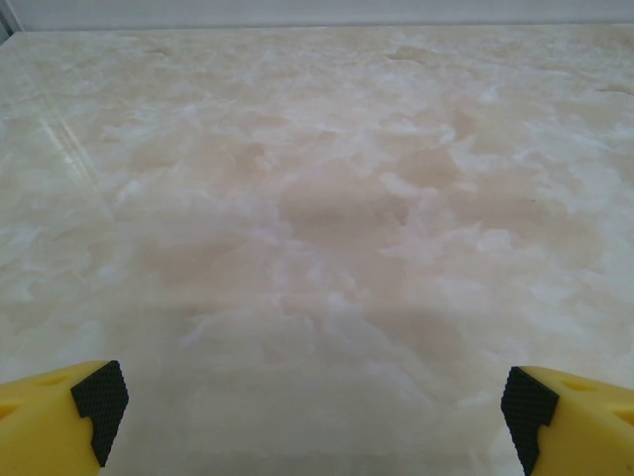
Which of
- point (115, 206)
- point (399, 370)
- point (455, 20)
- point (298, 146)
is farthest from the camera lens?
point (455, 20)

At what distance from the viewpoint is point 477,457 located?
0.454ft

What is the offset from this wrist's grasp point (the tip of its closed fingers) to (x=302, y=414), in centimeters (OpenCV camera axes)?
(-0.4, 3.2, 5.5)

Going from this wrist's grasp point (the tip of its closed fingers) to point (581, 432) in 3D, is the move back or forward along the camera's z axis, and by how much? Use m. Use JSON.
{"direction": "back", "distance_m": 0.025}

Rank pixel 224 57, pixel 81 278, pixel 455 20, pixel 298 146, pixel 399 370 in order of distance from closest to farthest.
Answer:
pixel 399 370, pixel 81 278, pixel 298 146, pixel 224 57, pixel 455 20

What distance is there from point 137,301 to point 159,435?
0.205 feet

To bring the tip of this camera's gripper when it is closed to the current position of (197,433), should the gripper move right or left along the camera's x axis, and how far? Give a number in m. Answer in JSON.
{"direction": "left", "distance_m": 0.043}

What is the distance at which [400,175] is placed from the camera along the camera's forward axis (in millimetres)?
232

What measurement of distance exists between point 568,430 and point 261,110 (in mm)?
257

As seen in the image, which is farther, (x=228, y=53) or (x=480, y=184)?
(x=228, y=53)

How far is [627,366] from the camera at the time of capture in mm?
158

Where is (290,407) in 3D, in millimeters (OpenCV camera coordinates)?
(-8, 64, 151)

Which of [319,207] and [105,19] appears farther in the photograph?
[105,19]

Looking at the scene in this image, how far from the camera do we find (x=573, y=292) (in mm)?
180

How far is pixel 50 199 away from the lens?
0.225 metres

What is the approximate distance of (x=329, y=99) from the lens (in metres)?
0.285

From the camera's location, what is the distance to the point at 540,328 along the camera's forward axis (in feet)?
0.555

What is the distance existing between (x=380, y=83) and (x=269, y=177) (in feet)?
0.428

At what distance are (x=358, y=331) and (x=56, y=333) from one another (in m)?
0.134

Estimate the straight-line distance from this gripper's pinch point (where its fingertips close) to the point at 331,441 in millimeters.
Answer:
63

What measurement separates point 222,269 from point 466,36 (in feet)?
1.016

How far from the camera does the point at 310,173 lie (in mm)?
235

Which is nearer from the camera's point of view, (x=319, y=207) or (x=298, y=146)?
(x=319, y=207)

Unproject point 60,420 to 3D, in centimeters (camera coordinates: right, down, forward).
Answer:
(-4.7, 3.4, 7.3)

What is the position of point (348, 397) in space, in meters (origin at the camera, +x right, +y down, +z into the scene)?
(0.015, 0.061, 0.153)

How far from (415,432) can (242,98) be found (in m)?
0.245

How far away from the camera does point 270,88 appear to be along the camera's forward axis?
0.295 m
